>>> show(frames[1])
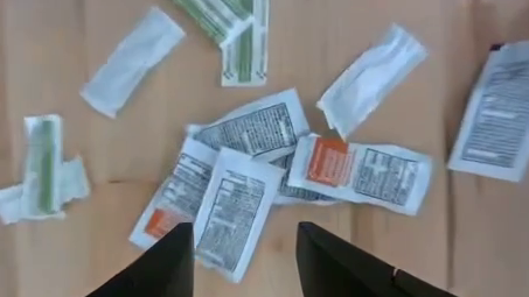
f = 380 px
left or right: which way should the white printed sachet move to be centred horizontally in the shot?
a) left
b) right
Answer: a
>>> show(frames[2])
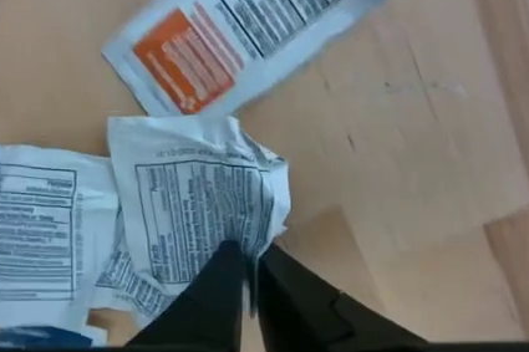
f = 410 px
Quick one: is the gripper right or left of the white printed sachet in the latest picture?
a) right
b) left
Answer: a
